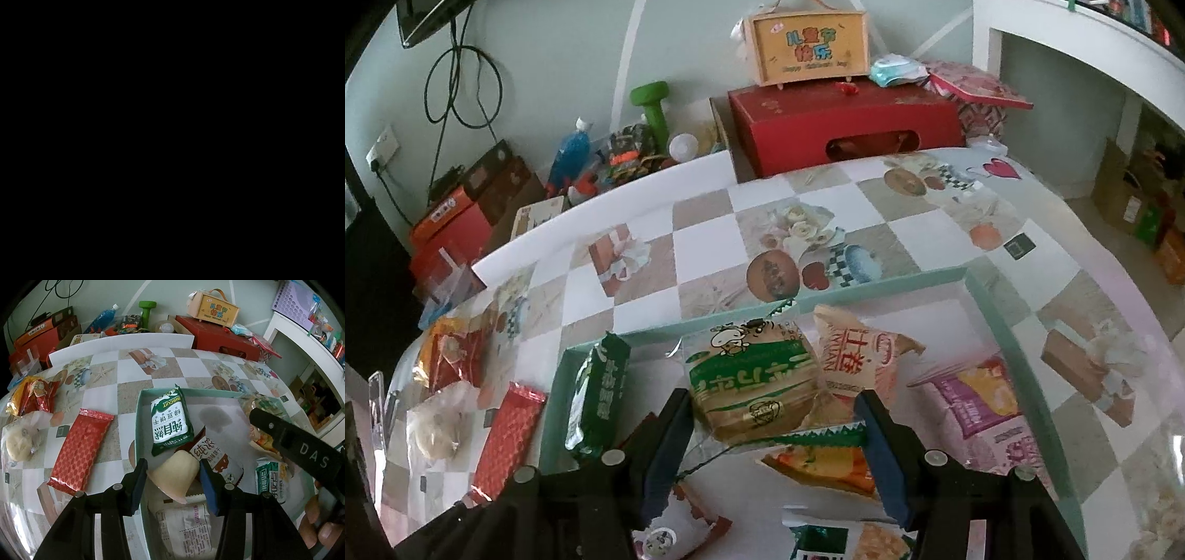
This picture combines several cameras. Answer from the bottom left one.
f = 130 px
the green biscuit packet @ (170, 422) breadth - 4.4 centimetres
